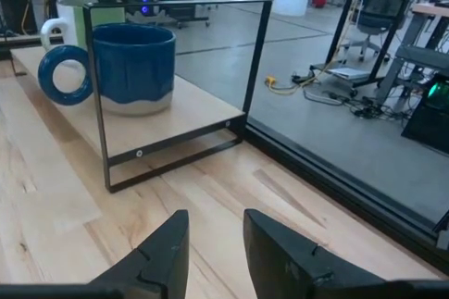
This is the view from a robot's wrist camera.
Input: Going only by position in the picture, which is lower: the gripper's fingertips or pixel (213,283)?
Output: pixel (213,283)
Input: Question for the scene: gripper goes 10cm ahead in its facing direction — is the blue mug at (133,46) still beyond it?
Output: yes
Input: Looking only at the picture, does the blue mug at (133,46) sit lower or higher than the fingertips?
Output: higher
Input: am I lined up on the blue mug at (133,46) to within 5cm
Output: no
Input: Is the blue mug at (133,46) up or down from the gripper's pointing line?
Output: up
